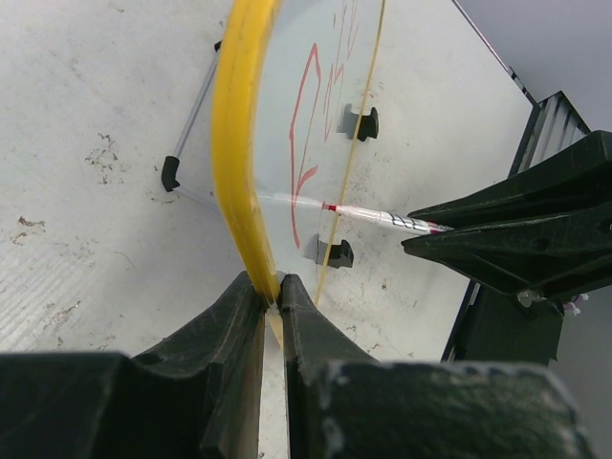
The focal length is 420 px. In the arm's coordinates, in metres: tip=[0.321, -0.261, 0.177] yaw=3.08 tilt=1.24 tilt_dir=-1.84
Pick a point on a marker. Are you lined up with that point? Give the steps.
Marker: at (390, 220)
Spot straight below the gripper: (159, 317)
Offset right in the picture ≈ 0.112 m
Offset up in the picture ≈ 0.059 m
Picture right, in the arm's axes = (cos(yaw), sin(yaw)) = (cos(3.08), sin(3.08)) = (-0.998, 0.062)
Picture up, in the arm's axes = (-sin(yaw), cos(yaw)) = (-0.062, -0.998)
Move = offset right · picture right + offset up · picture up = 0.112 · (-0.998, 0.062) + 0.059 · (-0.062, -0.998) = (-0.115, -0.052) m
Target = tip + move = (0.321, -0.261) + (-0.115, -0.052) = (0.206, -0.313) m
Distance to move = √((-0.115)² + (-0.052)²) = 0.126 m
Lined up (within 0.02 m)? 0.126 ≥ 0.02, so no
